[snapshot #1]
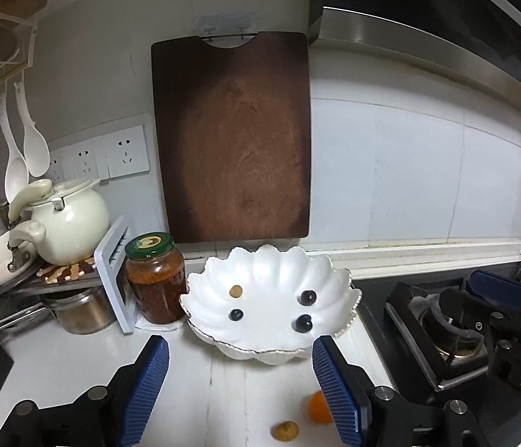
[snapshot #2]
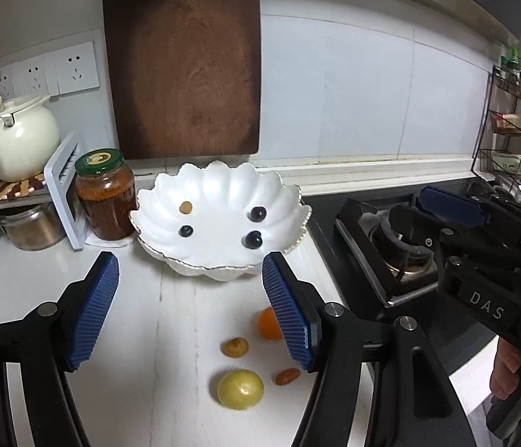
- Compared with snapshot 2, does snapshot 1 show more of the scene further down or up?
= up
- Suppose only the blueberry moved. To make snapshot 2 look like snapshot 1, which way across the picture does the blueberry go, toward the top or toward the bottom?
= toward the bottom
